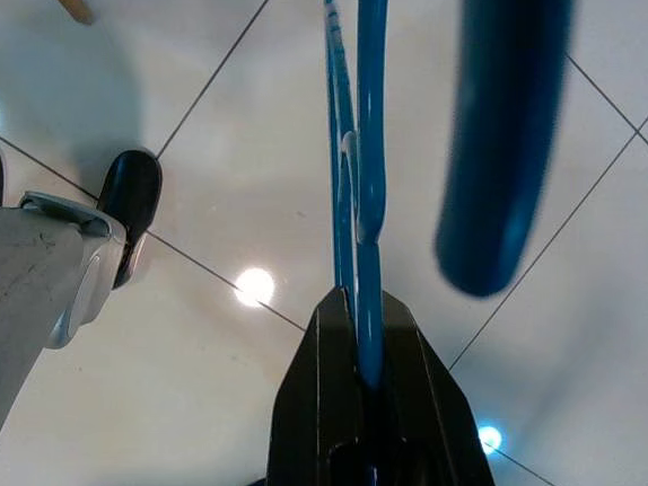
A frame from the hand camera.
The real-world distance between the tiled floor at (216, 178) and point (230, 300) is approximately 17 cm.
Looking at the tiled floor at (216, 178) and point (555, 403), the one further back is point (555, 403).
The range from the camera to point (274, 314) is 67 cm.
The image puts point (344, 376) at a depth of 7 cm.
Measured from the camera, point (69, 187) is 58 cm away.
